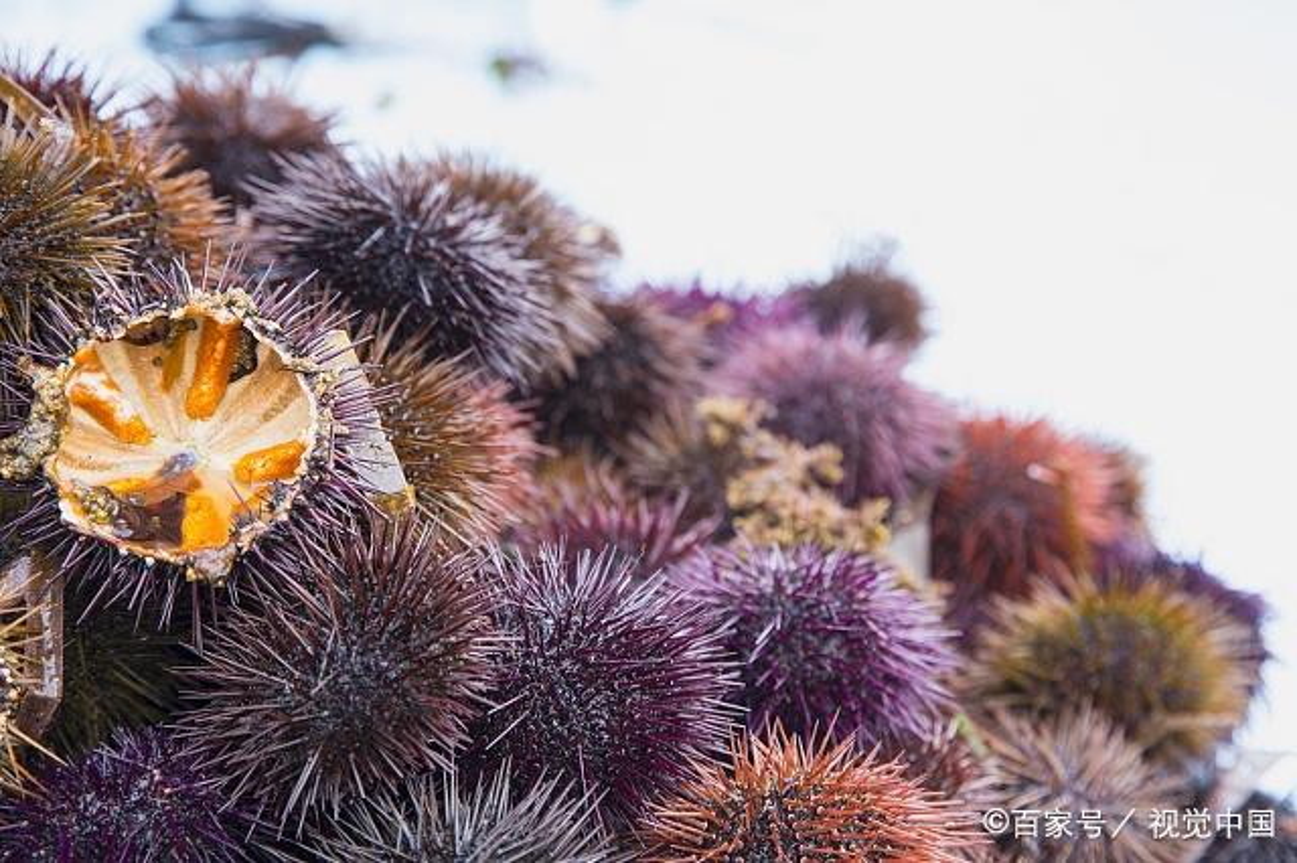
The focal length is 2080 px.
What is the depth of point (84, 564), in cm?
46.0
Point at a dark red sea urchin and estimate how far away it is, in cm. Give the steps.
Pixel: (416, 260)
Opposite edges: (258, 183), (570, 349)
Size in the image = sqrt((570 - 258)**2 + (349 - 183)**2) = 353 px
True size ~ 9.3 cm
Depth = focal length * true size / size in the image = 2080 * 9.3 / 353 = 54.8 cm
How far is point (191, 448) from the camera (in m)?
0.474
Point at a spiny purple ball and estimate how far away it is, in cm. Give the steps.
Pixel: (343, 669)
Opposite edges: (225, 782), (473, 556)
Size in the image = sqrt((473 - 225)**2 + (782 - 556)**2) = 336 px
True size ~ 7.4 cm
Depth = focal length * true size / size in the image = 2080 * 7.4 / 336 = 45.8 cm
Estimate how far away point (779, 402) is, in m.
0.683
